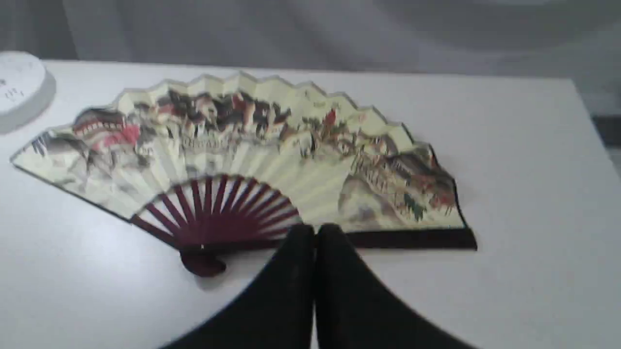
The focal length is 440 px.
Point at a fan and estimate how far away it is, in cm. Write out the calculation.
Position in the image: (220, 160)
Edges: (64, 189), (432, 152)
Span in pixels = √((432 - 64)² + (189 - 152)²) = 370 px
True span ≈ 46.9 cm
Depth = focal length × true span / span in pixels = 440 × 46.9 / 370 = 55.8 cm
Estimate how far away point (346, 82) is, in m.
0.69
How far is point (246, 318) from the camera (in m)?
0.07
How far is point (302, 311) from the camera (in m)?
0.07
